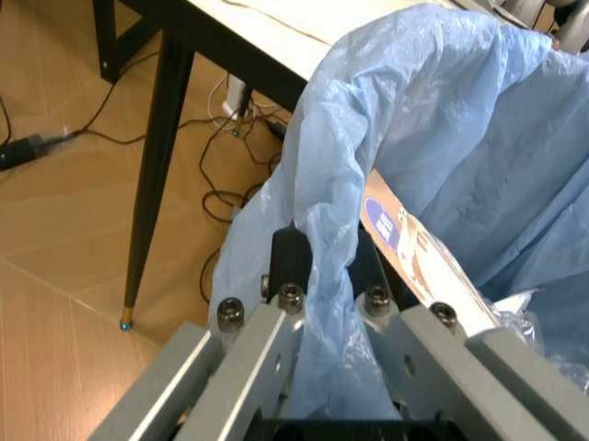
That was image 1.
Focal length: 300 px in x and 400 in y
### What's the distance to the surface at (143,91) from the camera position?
Its depth is about 127.4 centimetres.

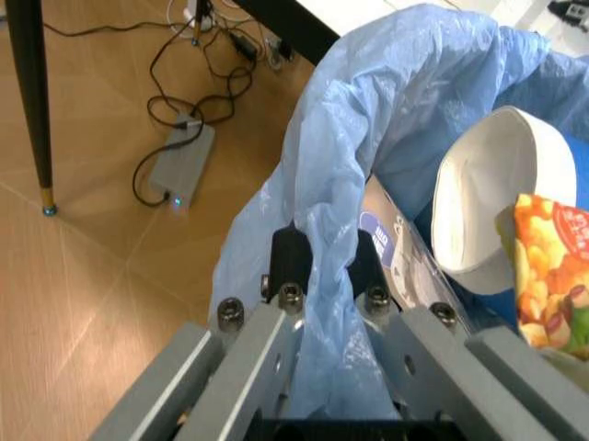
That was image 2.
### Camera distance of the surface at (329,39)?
Depth: 28.4 centimetres.

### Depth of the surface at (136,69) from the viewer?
Approximately 112.3 centimetres.

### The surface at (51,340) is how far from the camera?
It's roughly 73.5 centimetres from the lens.

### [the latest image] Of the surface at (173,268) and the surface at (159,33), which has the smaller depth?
The nearer one is the surface at (173,268).

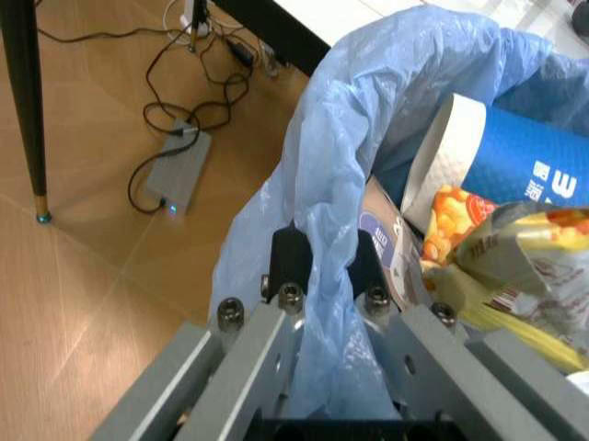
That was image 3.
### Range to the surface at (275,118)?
Approximately 132.0 centimetres.

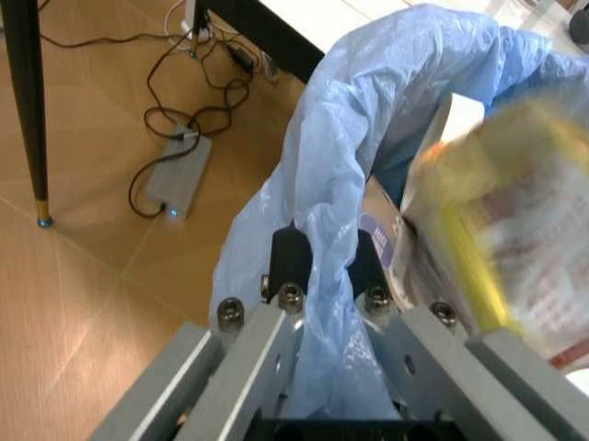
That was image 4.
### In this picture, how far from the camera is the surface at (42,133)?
Depth: 64.3 centimetres.

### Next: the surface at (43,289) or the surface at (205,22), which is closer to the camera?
It looks like the surface at (43,289) is nearer.

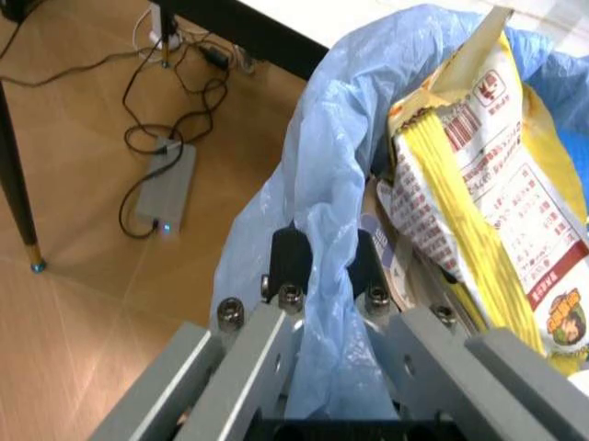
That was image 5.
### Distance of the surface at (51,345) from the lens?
76.0 centimetres from the camera.

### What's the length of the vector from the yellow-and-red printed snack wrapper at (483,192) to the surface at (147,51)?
Around 145.3 centimetres.

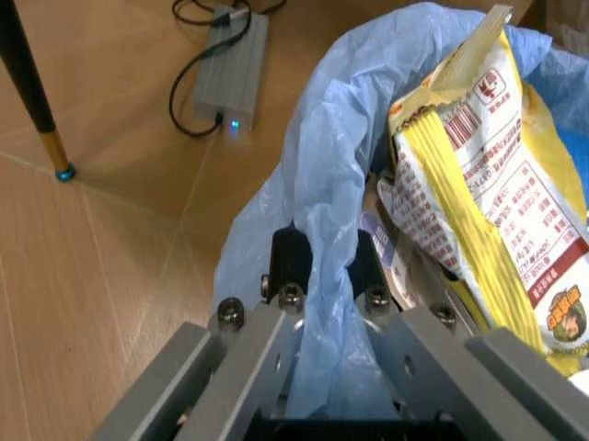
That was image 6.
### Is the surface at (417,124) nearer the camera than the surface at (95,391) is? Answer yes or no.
Yes

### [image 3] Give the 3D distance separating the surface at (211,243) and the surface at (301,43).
~77.5 centimetres

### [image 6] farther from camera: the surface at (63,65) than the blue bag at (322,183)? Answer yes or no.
Yes

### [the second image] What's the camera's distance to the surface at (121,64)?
110.6 centimetres, roughly.

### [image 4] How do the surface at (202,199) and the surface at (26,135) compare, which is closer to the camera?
It's the surface at (26,135).

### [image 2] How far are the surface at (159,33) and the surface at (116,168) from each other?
The distance is about 53.2 centimetres.

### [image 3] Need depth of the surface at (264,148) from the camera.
It's 123.5 centimetres away.

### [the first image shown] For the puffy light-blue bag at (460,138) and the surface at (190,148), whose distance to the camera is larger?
The surface at (190,148) is the more distant one.

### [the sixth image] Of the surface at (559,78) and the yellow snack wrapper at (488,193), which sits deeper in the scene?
The surface at (559,78) is further away.

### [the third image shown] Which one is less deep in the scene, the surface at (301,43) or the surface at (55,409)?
It's the surface at (301,43).

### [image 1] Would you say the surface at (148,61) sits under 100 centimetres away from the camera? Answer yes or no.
No

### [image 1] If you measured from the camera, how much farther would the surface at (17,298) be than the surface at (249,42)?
Depth difference is 49.1 centimetres.

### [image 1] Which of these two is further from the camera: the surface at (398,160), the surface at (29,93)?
The surface at (29,93) is further away.

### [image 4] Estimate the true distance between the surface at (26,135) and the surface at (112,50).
roughly 64.1 centimetres

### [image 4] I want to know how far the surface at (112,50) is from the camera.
Somewhere near 114.3 centimetres.

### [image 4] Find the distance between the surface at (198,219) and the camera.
It's roughly 101.7 centimetres from the lens.

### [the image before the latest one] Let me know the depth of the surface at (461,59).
Its depth is about 10.0 centimetres.

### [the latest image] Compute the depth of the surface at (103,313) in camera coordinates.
The depth is 50.6 centimetres.

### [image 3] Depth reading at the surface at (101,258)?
84.7 centimetres from the camera.

